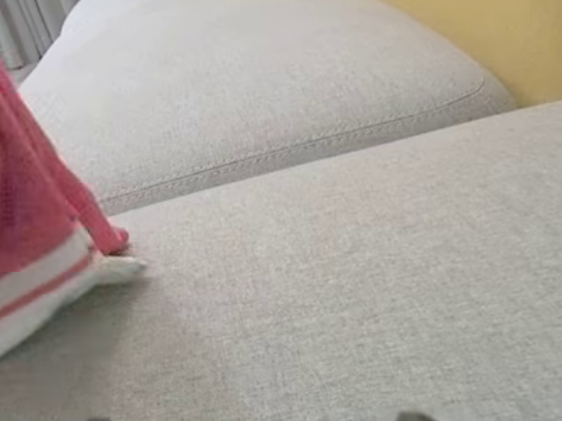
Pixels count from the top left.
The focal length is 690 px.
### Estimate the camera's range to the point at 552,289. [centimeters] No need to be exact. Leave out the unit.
24

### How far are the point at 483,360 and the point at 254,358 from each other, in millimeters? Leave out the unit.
77

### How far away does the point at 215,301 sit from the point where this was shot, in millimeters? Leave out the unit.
278

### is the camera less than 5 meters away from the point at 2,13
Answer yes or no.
Yes.

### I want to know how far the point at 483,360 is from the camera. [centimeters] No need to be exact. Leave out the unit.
22

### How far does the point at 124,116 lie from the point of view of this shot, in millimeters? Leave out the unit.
675

